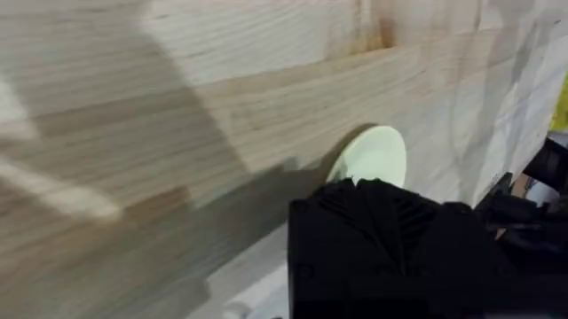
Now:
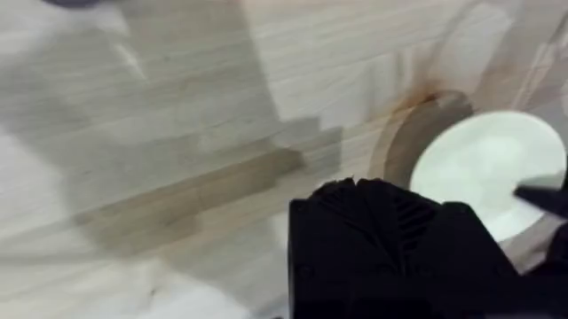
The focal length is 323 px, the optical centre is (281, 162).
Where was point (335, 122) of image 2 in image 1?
[292, 51]
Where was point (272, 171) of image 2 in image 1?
[207, 118]
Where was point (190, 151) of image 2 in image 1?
[44, 53]
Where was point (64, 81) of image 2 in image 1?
out of view
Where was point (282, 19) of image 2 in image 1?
out of view
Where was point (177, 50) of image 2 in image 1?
out of view
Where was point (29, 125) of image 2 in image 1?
out of view
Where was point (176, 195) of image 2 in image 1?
[15, 149]
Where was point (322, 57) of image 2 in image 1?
out of view
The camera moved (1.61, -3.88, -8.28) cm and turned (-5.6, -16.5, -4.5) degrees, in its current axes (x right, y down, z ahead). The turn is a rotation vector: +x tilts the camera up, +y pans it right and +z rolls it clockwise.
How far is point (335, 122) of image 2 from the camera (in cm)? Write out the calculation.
In image 1: (292, 51)
Lens distortion: small
Without the rotation = (292, 51) rotated by (5.6, 16.5, 4.5) degrees = (402, 12)
Shift in y = 12 - 122 = -110 px
Pixels from centre = 12 - 162 = -150 px
Depth = (focal length · move down - pixels from centre · move ahead) / shift = (323 · (-3.88) - (-150) · (-8.28)) / (-110) = (-1253.24 - 1242) / (-110) = -2495.24 / (-110) = 22.7 cm
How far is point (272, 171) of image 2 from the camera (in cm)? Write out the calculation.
In image 1: (207, 118)
Lens distortion: small
Without the rotation = (207, 118) rotated by (5.6, 16.5, 4.5) degrees = (306, 84)
Shift in y = 84 - 171 = -87 px
Pixels from centre = 84 - 162 = -78 px
Depth = (focal length · move down - pixels from centre · move ahead) / shift = (323 · (-3.88) - (-78) · (-8.28)) / (-87) = (-1253.24 - 645.84) / (-87) = -1899.08 / (-87) = 21.8 cm
